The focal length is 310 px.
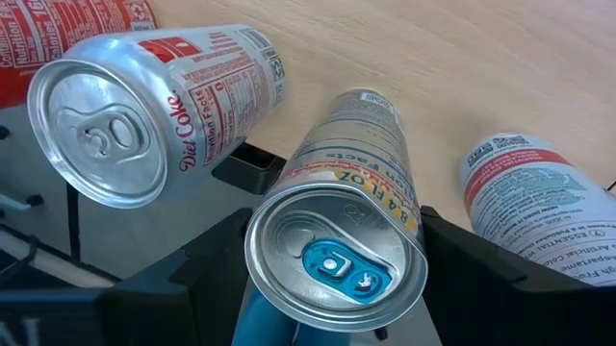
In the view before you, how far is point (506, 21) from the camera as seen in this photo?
0.550 feet

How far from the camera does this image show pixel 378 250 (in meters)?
0.089

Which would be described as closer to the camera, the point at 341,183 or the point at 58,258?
the point at 341,183

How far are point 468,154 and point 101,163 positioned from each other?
0.200m

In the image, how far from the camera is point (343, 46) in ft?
0.631

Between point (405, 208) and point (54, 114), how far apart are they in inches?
4.82

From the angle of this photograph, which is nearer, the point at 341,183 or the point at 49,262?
the point at 341,183

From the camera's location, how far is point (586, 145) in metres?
0.185

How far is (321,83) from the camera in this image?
20.5 cm

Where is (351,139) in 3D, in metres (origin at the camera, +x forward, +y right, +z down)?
(0.112, 0.017, -0.012)

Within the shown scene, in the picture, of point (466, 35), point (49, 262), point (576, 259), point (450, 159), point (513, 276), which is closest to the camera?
point (513, 276)

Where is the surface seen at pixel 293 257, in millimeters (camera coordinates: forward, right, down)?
(95, -3, 26)

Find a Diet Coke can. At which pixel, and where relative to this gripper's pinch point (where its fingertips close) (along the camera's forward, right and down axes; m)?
(144,114), offset (-0.008, -0.062, -0.038)

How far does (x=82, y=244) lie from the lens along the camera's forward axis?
6.049ft

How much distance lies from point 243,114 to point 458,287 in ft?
0.359

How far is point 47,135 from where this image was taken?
0.367 feet

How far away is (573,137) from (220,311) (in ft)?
0.719

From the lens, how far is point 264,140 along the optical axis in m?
0.234
